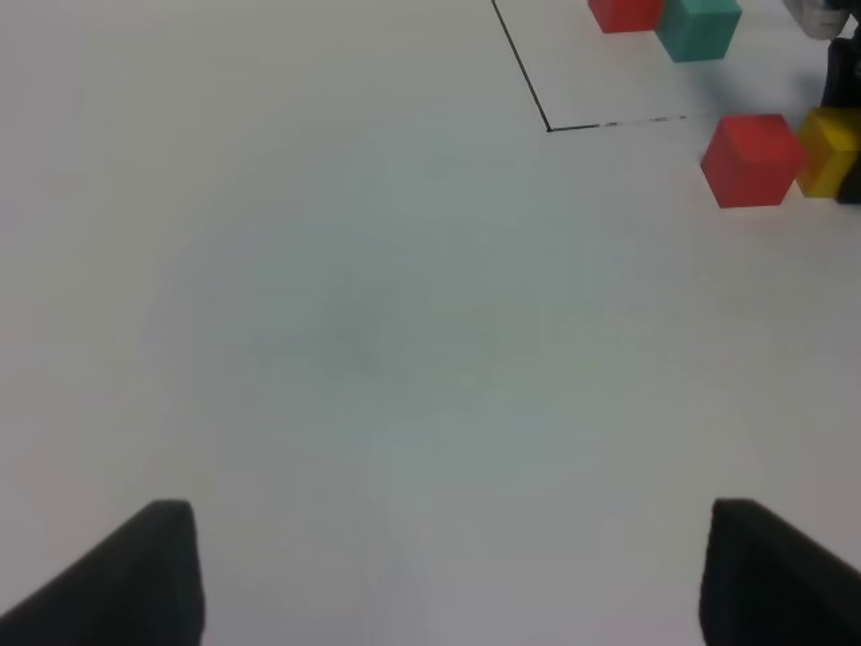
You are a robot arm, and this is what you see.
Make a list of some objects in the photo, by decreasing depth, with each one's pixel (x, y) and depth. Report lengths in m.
green cube: [689, 30], 0.566 m
red cube: [748, 160], 0.475 m

